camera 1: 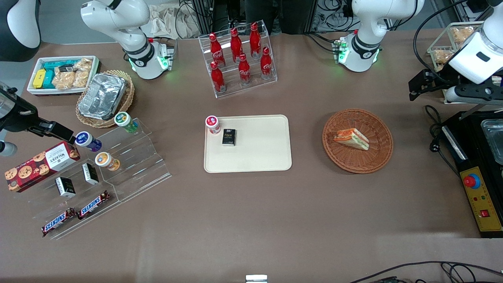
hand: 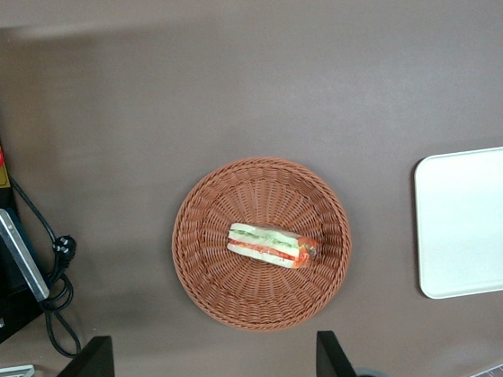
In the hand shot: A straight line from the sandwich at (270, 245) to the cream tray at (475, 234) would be 39.6 cm long.
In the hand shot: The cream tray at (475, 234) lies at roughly 63.9 cm from the camera.
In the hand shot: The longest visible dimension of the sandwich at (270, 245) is 14.4 cm.
